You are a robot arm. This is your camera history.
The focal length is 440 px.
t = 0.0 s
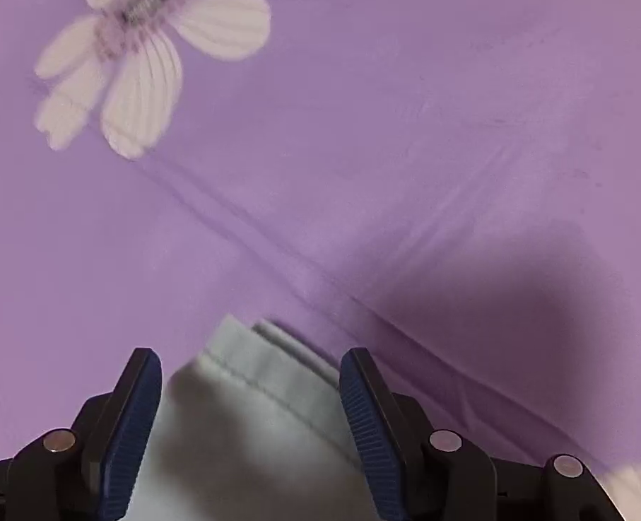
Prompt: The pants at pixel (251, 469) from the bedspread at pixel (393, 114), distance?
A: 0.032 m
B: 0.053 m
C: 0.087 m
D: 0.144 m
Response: D

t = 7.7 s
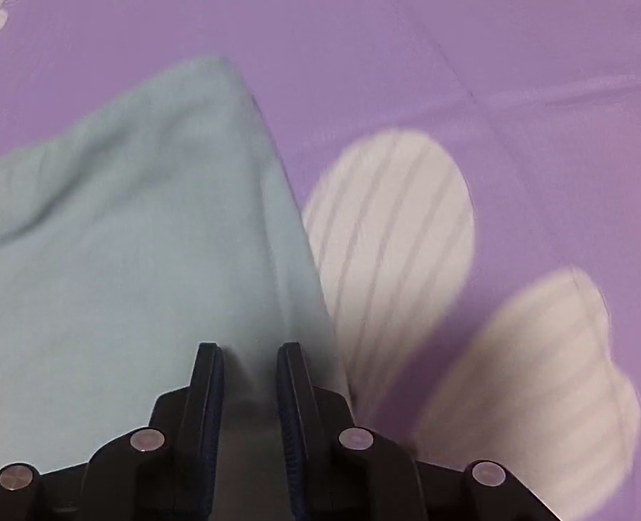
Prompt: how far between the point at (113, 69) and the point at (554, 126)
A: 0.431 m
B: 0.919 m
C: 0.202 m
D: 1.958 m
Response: C

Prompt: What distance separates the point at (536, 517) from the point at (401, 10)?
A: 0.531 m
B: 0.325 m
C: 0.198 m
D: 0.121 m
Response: C

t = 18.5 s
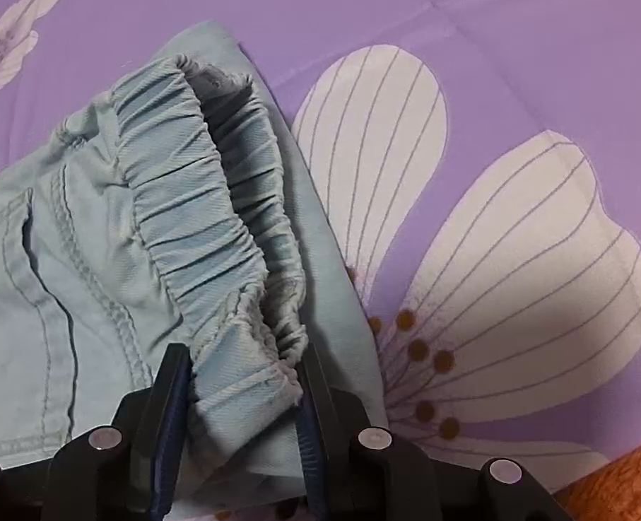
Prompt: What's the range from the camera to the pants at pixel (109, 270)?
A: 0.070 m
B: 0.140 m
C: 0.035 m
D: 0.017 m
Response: B

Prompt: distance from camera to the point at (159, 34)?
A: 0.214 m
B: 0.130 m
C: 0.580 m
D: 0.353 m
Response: A

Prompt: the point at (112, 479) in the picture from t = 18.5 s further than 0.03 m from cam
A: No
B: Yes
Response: B

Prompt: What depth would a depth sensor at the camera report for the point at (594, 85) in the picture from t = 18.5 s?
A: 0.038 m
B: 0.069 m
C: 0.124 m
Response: C

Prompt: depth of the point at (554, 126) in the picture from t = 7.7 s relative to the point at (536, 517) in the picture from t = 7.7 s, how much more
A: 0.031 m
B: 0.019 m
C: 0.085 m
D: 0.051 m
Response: C

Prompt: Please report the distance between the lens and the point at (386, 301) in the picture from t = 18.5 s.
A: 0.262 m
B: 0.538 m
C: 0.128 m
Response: C

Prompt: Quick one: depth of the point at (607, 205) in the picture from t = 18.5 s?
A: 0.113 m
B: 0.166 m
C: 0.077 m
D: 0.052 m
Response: A

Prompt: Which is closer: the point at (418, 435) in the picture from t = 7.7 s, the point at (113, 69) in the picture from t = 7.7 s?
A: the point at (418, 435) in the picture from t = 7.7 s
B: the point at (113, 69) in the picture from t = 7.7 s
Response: A

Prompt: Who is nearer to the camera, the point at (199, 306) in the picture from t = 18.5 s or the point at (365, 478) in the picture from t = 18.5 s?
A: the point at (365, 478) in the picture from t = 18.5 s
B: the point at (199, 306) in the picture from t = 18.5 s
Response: A

